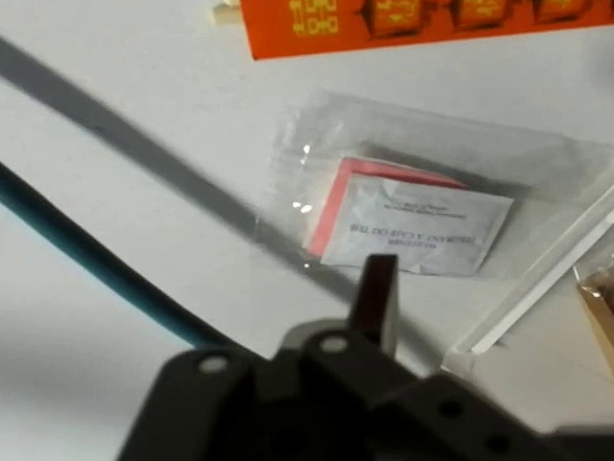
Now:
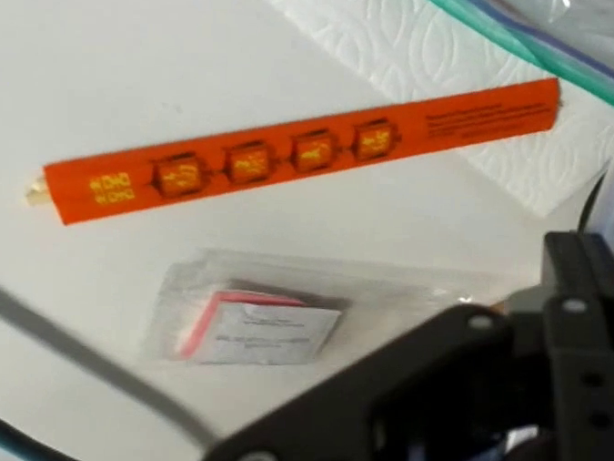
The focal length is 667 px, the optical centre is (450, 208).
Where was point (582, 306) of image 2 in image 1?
on the gripper
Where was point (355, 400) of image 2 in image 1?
on the gripper
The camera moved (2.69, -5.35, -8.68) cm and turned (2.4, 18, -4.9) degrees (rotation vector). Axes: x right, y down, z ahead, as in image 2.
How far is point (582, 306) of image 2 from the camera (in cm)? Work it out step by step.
Same point in image 1: it moves with the camera, so can't triangulate
Depth ≈ 12.7 cm
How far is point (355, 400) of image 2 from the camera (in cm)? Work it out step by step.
Same point in image 1: it moves with the camera, so can't triangulate
Depth ≈ 9.8 cm
